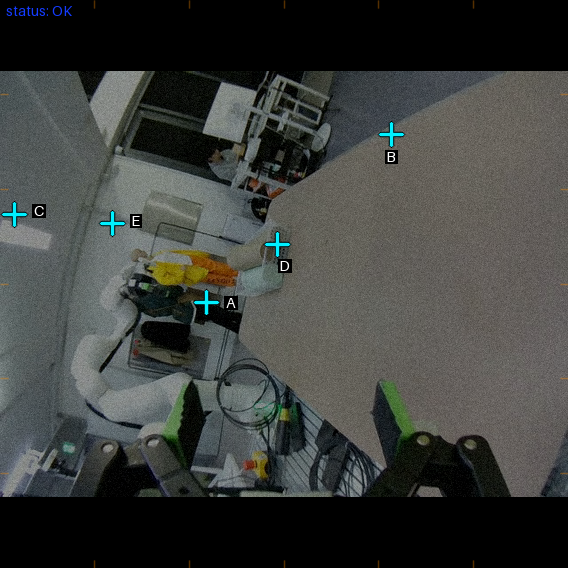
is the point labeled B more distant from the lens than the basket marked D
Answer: Nope
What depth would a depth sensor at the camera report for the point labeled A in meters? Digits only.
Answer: 3.92
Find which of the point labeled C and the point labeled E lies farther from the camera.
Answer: point labeled E
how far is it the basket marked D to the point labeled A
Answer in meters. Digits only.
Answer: 3.16
